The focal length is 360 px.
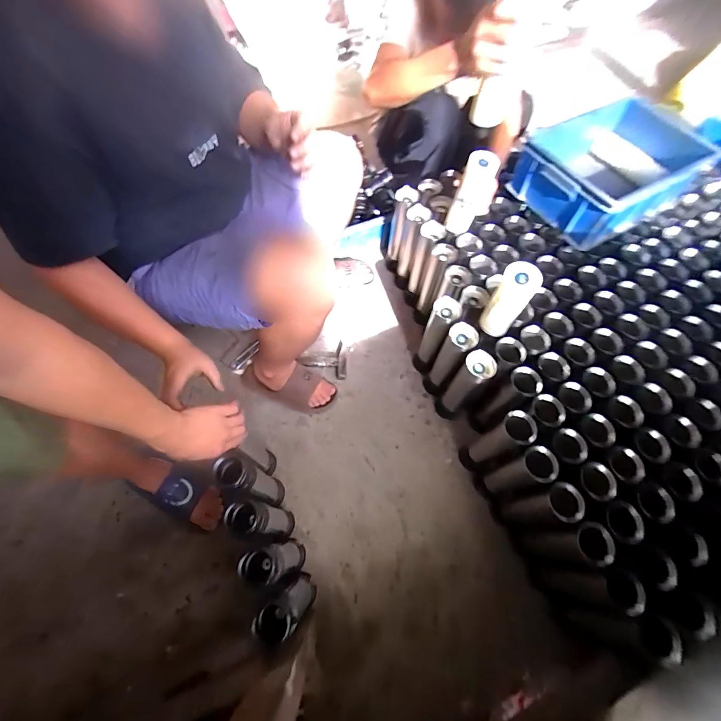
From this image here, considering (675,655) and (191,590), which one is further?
(191,590)

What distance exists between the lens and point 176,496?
0.842 meters

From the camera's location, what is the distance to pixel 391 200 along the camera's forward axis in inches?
45.86

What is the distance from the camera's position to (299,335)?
72.5cm

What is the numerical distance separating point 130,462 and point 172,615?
1.236 feet

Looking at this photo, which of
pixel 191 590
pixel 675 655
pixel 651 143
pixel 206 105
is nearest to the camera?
pixel 675 655

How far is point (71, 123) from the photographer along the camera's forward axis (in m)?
0.451

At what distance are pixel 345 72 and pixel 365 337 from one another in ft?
4.785

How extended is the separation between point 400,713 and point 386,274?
3.750 feet

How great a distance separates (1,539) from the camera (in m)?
0.869

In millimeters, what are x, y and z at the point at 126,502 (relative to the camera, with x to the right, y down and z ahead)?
(-583, 354, 888)

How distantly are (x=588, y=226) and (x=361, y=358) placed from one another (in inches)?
26.90

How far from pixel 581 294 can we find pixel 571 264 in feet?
0.287

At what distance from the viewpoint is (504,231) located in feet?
3.181

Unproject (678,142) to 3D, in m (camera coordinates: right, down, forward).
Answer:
(0.902, -0.619, 1.011)

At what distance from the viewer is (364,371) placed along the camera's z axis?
108.3 centimetres

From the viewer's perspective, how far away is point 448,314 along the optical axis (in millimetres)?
872

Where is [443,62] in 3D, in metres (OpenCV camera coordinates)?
(0.154, -0.548, 0.657)

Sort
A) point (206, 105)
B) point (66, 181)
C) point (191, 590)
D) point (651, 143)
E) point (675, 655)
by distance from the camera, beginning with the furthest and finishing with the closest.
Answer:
point (651, 143), point (191, 590), point (206, 105), point (675, 655), point (66, 181)

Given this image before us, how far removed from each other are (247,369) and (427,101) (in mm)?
947

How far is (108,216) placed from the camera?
51.5 centimetres

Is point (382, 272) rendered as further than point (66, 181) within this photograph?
Yes

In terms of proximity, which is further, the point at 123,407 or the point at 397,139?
the point at 397,139
